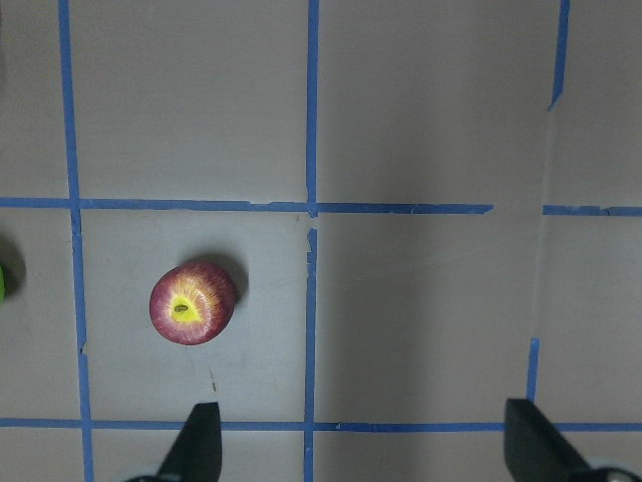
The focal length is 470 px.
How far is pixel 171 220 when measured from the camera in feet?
1.552

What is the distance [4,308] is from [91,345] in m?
0.097

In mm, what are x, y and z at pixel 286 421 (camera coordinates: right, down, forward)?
(-40, 194, 505)

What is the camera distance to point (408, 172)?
469 mm

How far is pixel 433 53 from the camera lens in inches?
17.83

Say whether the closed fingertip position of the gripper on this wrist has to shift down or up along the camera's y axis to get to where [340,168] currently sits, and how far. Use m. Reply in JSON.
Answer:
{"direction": "up", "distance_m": 0.132}

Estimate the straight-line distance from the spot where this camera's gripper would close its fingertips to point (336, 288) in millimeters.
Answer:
325

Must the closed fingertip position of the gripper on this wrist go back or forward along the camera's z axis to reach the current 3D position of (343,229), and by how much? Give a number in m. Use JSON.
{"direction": "forward", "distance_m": 0.316}

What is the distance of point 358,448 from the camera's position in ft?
1.675

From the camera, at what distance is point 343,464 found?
51.3 cm

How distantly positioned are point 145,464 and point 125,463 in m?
0.022

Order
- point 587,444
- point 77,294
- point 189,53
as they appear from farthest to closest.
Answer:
1. point 587,444
2. point 77,294
3. point 189,53

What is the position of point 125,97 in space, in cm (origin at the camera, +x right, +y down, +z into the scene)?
(-19.3, -14.2, 45.4)

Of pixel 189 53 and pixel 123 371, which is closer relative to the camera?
pixel 189 53

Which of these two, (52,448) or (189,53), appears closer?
(189,53)

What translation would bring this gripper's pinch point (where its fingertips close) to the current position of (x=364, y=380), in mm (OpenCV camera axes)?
(32, 90, 339)

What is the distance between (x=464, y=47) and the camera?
452 mm

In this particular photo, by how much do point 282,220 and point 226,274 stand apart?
0.078 metres

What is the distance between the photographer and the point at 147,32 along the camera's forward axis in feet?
1.462

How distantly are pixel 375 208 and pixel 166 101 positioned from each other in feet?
0.761

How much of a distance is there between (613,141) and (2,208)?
61.9 cm

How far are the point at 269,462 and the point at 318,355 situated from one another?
0.438ft

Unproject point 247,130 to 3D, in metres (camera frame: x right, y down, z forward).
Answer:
(-0.076, -0.112, 0.461)

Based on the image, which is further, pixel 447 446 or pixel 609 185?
pixel 447 446

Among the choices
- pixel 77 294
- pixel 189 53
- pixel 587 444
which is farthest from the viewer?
pixel 587 444

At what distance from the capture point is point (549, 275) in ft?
1.594

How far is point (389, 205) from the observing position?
1.553ft
